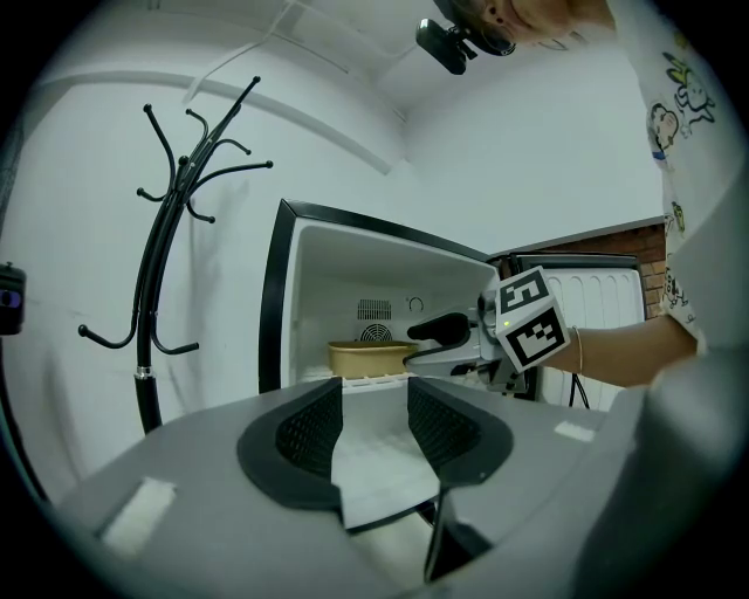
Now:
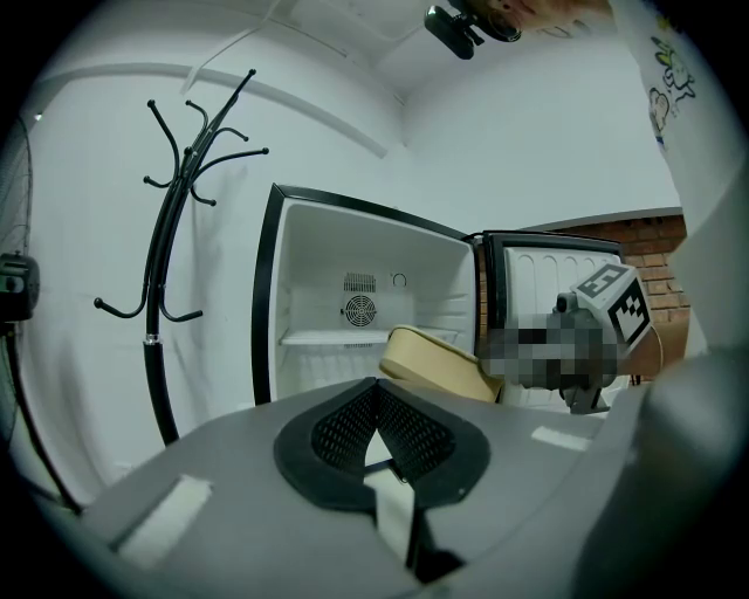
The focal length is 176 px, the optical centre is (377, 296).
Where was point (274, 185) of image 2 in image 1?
[283, 201]
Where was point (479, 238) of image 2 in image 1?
[505, 260]
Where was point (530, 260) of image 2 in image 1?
[558, 281]
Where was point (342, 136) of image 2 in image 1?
[346, 152]
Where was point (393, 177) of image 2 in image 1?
[398, 194]
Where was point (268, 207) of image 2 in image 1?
[276, 226]
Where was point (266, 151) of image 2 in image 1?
[270, 165]
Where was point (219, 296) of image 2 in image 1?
[218, 321]
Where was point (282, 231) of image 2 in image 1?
[294, 258]
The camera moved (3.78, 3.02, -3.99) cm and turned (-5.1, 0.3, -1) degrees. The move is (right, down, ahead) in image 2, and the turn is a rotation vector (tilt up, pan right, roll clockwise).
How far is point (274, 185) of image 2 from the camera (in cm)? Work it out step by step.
In image 1: (283, 201)
Lens distortion: too large to triangulate
Depth ≈ 20.1 cm
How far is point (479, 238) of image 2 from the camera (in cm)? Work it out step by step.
In image 1: (505, 260)
Lens distortion: too large to triangulate
Depth ≈ 35.3 cm
